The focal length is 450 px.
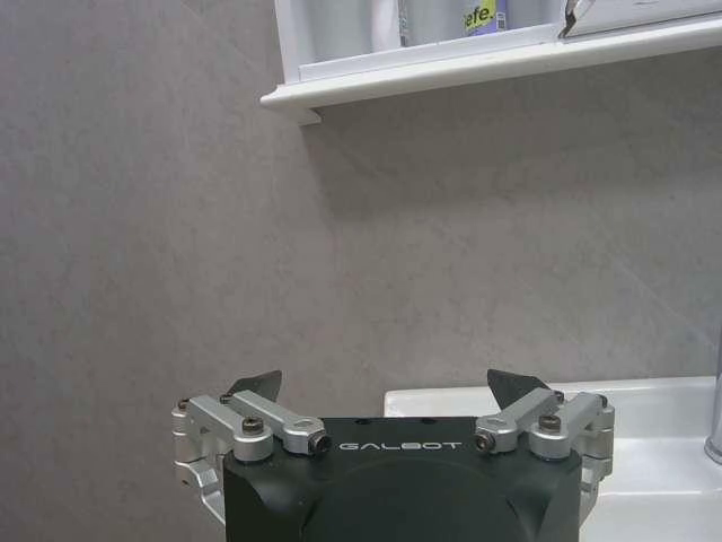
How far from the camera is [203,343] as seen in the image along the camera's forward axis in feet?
2.12

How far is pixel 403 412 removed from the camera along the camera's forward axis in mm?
581

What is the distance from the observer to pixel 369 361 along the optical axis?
1.995 ft

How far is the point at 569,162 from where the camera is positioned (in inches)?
20.48

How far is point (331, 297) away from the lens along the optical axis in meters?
0.60

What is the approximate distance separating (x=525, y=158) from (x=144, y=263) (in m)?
0.53

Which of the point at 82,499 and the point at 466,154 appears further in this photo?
the point at 82,499

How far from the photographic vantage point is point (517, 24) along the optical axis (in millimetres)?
495

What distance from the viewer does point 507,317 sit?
0.57m

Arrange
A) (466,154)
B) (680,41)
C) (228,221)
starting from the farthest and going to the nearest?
(228,221) → (466,154) → (680,41)

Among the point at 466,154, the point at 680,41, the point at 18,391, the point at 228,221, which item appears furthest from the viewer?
the point at 18,391

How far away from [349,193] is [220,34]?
0.26m

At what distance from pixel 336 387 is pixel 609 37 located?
508mm

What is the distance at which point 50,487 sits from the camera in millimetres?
748

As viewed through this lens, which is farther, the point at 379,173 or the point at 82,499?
the point at 82,499

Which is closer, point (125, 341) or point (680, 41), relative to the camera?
point (680, 41)

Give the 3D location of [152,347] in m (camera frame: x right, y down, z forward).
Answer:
(-0.316, 0.107, 0.661)

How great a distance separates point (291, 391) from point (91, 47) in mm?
541

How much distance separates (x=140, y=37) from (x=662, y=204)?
685mm

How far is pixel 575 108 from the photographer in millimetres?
508

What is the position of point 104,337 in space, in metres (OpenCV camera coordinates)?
(-0.396, 0.094, 0.671)

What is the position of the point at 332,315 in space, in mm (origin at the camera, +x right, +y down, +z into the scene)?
(-42, 54, 604)

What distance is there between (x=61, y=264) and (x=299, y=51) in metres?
0.49
